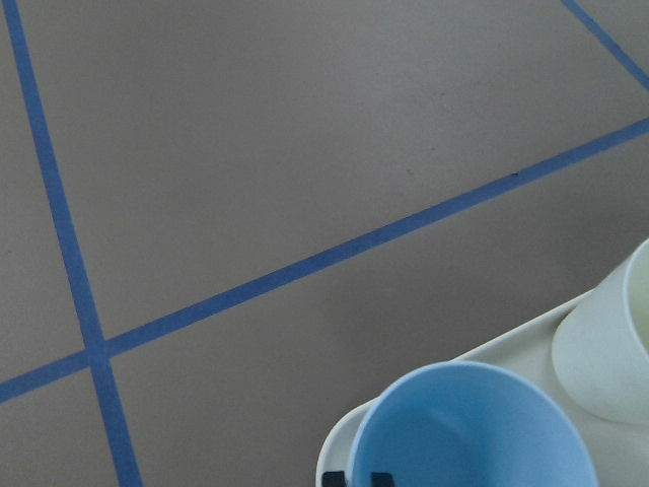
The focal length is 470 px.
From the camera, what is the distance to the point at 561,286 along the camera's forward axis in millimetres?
267

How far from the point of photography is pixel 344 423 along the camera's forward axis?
22.5 cm

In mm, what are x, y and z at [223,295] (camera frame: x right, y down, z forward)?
(-56, 27, 260)

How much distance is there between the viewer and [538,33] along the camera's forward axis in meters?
0.355

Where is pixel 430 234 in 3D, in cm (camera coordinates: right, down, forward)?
(6.2, -0.7, 27.9)

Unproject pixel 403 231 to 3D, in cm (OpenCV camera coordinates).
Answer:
(4.6, -0.9, 28.0)

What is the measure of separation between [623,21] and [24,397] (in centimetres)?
47.4

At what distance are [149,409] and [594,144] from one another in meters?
0.313

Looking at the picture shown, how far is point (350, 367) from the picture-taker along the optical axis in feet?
0.802

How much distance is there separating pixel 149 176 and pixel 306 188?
9.8cm

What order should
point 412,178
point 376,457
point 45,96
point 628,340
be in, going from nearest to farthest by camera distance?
point 628,340 < point 376,457 < point 412,178 < point 45,96

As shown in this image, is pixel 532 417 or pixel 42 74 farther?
pixel 42 74

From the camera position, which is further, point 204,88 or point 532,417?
point 204,88

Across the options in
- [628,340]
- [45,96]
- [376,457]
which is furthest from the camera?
[45,96]

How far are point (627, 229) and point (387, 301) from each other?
0.508 ft

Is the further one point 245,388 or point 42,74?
point 42,74

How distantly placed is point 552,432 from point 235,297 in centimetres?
16.3

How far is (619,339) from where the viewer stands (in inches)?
7.07

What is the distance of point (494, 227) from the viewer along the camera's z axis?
0.925ft

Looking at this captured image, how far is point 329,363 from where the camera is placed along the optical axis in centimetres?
24.5

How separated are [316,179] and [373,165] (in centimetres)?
3.8

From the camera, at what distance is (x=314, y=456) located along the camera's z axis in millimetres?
226

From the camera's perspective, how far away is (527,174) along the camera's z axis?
0.300 metres
